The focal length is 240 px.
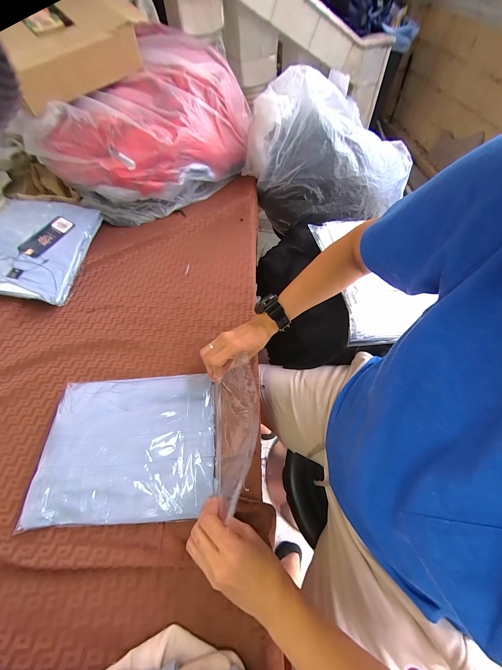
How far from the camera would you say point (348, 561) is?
368mm

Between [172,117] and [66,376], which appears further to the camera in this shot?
[172,117]

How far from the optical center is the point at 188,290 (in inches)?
22.12

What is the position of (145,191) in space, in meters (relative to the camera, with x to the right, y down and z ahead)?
(-0.257, -0.348, 0.578)

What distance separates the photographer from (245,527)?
1.031ft

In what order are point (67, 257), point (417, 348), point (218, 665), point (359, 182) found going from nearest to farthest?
point (417, 348)
point (218, 665)
point (67, 257)
point (359, 182)

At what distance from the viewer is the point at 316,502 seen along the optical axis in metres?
0.487

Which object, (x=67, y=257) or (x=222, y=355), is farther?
(x=67, y=257)

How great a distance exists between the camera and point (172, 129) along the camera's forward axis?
532mm

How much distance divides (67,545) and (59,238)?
0.594 meters

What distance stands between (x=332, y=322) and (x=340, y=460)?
10.00 inches

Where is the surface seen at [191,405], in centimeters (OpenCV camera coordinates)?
(-10.2, 12.1, 40.9)

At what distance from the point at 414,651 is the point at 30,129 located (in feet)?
3.552

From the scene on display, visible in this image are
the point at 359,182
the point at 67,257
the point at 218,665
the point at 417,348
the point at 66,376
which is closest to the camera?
the point at 417,348

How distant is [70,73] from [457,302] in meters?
0.863

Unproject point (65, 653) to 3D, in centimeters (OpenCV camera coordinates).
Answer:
(-22.0, 37.6, 28.1)

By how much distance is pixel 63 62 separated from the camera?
1.701ft

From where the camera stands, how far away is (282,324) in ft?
1.407

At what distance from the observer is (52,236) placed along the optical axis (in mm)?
551

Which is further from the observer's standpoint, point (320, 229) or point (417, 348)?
point (320, 229)

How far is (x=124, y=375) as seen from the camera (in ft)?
1.506

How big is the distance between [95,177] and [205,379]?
51.4 centimetres

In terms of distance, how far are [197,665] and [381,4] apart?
165.1 cm
